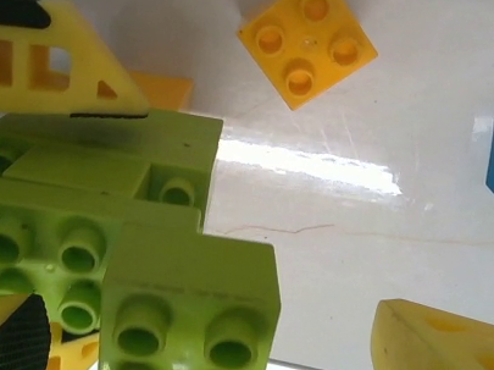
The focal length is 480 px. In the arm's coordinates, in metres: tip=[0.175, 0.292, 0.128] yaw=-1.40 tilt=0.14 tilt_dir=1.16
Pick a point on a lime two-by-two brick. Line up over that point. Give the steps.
Lime two-by-two brick: pixel (192, 336)
Where the gripper would land: (208, 318)
Offset right in the picture ≈ -0.002 m
Offset up in the picture ≈ 0.004 m
Picture right, in the arm's axes = (cos(yaw), sin(yaw)) = (cos(-1.40), sin(-1.40)) = (0.170, -0.985)
Picture up, in the arm's axes = (-sin(yaw), cos(yaw)) = (0.985, 0.170)
Move = offset right * picture right + offset up * picture up = -0.002 * (0.170, -0.985) + 0.004 * (0.985, 0.170) = (0.004, 0.003) m
Goal = tip + move = (0.175, 0.292) + (0.004, 0.003) = (0.179, 0.295) m
Length of the move = sqrt(0.004^2 + 0.003^2) = 0.005 m
Lined up already (within 0.02 m)? 0.005 < 0.02, so yes
